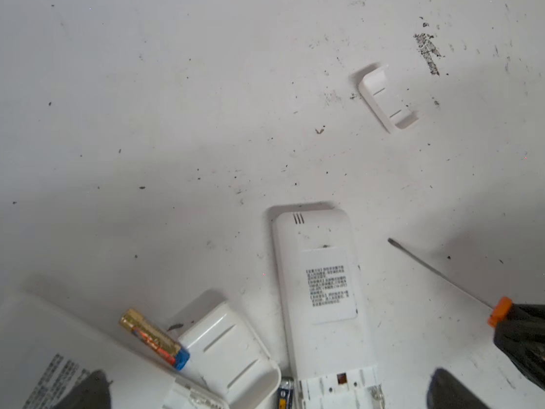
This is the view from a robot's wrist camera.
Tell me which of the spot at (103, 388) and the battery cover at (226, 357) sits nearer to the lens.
That's the spot at (103, 388).
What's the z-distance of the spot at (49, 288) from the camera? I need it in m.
That's 0.181 m.
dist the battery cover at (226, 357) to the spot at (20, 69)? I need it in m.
0.217 m or so.
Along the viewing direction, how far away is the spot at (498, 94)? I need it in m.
Estimated at 0.328 m.
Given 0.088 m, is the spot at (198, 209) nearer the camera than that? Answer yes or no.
No.
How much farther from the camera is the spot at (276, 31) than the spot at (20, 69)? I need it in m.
It's 0.066 m deeper.
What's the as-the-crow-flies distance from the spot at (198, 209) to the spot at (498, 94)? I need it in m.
I'd say 0.313 m.
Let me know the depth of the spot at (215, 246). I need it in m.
The depth is 0.212 m.
